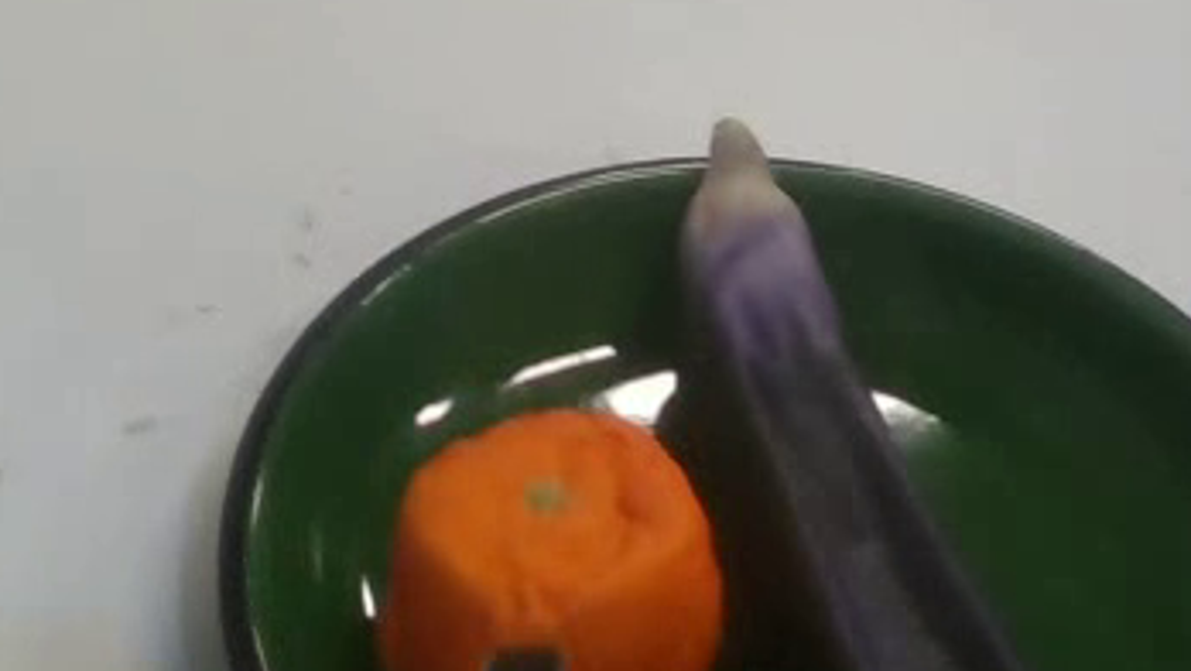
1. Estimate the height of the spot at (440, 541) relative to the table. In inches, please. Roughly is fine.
~2 in.
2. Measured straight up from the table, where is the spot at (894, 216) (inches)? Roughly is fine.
~1 in.
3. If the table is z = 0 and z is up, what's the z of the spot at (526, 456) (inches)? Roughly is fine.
~2 in.
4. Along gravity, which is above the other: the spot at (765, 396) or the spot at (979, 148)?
The spot at (765, 396).
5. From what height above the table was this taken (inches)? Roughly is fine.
~13 in.
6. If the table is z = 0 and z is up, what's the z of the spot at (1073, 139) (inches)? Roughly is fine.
~0 in.
